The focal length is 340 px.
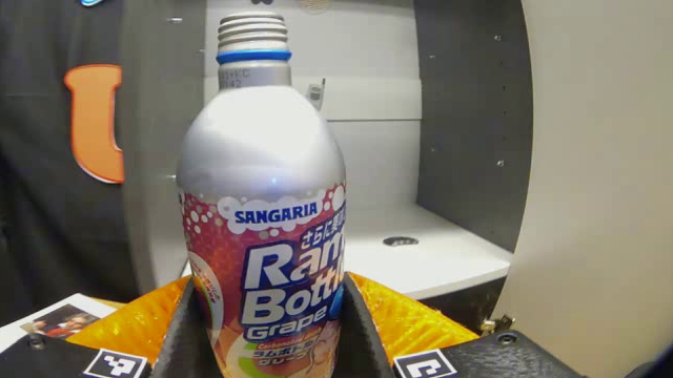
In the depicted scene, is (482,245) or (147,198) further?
(482,245)

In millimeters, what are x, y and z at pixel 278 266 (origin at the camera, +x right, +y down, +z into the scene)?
(-17, 27, 99)

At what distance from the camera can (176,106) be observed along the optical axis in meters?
0.266

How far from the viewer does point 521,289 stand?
0.304 meters

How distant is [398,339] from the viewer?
94 millimetres

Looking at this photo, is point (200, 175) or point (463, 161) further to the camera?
point (463, 161)

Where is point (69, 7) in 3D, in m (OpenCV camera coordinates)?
(-0.581, -0.432, 0.460)

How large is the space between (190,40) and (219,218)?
310 millimetres

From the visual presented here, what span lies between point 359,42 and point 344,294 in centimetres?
44.0

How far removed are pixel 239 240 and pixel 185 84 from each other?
276 millimetres

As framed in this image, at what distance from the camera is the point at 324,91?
45.9 cm

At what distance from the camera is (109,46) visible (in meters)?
0.517

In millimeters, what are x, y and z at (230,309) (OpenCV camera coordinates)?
(-34, 48, 105)

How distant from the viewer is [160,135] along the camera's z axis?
224mm

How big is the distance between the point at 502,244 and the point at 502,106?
172 mm

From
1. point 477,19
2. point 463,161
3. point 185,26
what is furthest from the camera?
point 463,161

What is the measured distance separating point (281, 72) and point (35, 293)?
975mm

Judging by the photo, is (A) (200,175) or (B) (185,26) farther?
(B) (185,26)

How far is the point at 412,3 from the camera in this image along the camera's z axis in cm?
46.5

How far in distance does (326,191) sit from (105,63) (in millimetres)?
685

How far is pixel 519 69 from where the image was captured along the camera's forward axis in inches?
11.35

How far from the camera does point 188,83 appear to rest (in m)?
0.311

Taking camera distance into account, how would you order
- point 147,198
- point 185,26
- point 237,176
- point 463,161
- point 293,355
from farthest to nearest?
point 463,161, point 185,26, point 147,198, point 293,355, point 237,176
